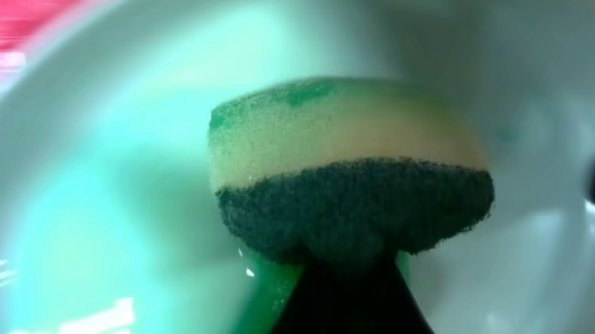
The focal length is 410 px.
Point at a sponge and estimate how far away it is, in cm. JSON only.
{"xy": [348, 172], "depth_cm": 8.3}
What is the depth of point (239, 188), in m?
0.080
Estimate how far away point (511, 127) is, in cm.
11.5
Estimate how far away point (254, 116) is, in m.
0.084
